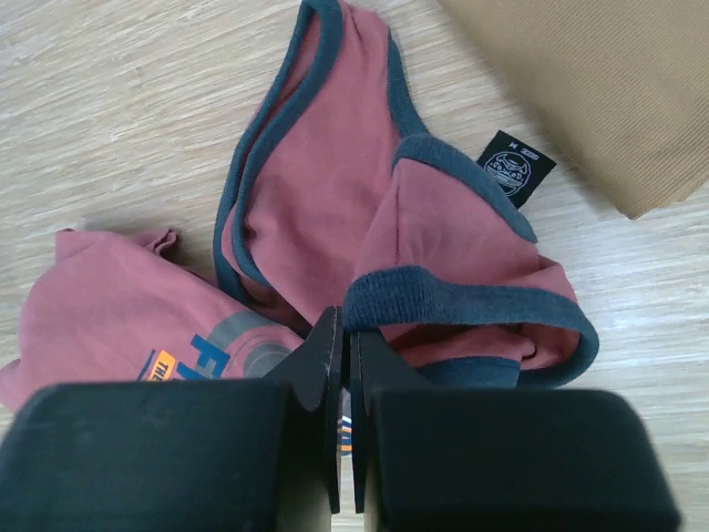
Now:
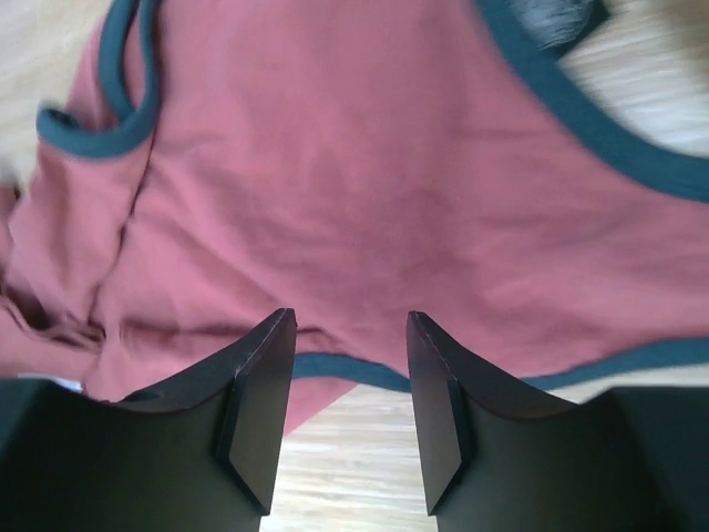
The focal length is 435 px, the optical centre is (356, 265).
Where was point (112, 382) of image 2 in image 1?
hidden
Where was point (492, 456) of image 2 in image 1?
on the gripper
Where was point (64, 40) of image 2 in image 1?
[113, 137]
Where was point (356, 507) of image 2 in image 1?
out of view
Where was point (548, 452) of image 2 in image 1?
on the gripper
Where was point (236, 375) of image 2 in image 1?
on the gripper
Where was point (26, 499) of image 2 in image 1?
on the gripper
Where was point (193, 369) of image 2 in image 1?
on the gripper
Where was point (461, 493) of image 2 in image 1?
on the gripper
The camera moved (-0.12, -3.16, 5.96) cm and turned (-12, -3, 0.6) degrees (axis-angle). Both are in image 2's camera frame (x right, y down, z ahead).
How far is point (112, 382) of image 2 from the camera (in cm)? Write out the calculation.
Match in image 1: hidden, so can't triangulate
Estimated depth ≈ 32.6 cm
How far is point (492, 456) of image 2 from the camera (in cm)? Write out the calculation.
Match in image 1: it moves with the camera, so can't triangulate
Estimated depth ≈ 5.9 cm
